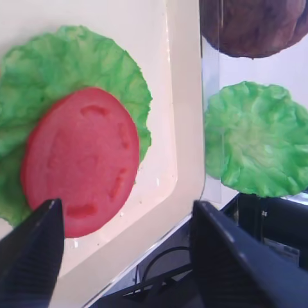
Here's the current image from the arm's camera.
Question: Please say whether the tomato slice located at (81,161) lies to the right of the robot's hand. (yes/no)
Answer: No

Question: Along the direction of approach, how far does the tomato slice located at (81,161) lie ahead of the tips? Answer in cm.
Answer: 5.1 cm

